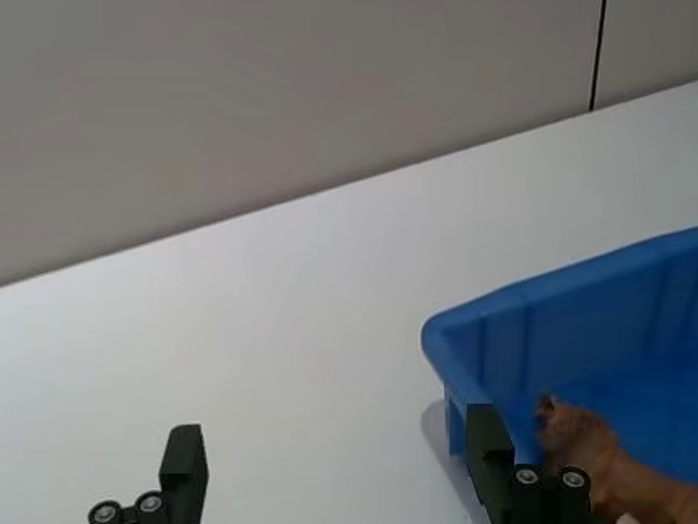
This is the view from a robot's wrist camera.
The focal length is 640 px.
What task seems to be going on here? Probably moving a toy into or out of a bin
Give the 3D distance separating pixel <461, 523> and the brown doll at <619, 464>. 73 mm
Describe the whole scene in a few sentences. A blue plastic bin sits on a white surface, with a brown toy animal at its near edge on the right. Two black gripper fingers reach in from the bottom of the view. Behind the white surface is a plain greyish wall or panel with a dark vertical seam.
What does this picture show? It shows a black robot gripper over a white surface, near a blue plastic bin and a brown toy animal.
